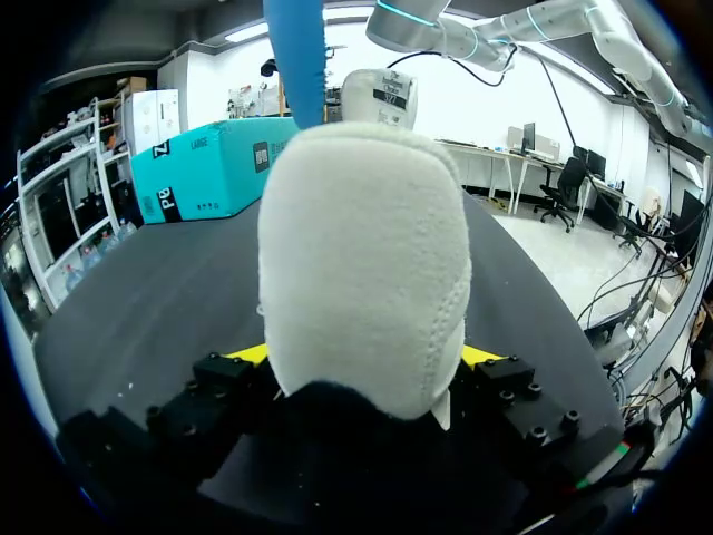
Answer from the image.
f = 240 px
The surface at (481,219) — depth in cm?
Answer: 32.2 cm
The surface at (491,287) — depth in cm?
Answer: 18.6 cm
The surface at (543,343) — depth in cm?
Answer: 12.8 cm
The surface at (246,439) — depth in cm?
Answer: 8.1 cm
The surface at (270,108) — depth in cm?
Answer: 233.3 cm
The surface at (223,258) — depth in cm?
Answer: 22.8 cm
